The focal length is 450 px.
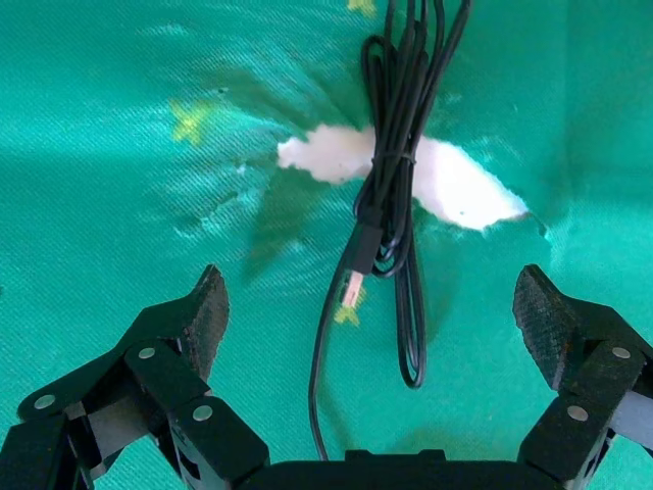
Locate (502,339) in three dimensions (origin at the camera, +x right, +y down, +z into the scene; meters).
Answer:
(0.080, 0.043, 0.199)

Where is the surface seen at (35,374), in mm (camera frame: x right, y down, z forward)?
(-110, 49, 169)

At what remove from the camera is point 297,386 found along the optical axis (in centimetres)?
18.4

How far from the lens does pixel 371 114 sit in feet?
0.640

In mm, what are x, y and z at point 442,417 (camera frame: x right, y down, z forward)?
(51, 76, 193)

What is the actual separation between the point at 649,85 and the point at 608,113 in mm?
29

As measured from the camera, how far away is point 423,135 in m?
0.198

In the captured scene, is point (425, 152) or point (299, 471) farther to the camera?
point (425, 152)

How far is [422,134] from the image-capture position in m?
0.198

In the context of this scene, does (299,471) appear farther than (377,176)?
No

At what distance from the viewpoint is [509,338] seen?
0.200m

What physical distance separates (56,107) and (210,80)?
60 millimetres

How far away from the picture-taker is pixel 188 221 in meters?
0.181

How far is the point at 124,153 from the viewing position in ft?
0.584

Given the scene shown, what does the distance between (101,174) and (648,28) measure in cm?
26.9

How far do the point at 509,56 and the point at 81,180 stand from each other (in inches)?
7.69

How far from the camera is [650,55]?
0.721 feet

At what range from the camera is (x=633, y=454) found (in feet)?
0.682

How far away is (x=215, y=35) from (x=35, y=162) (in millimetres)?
87

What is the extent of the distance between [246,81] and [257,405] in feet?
0.440
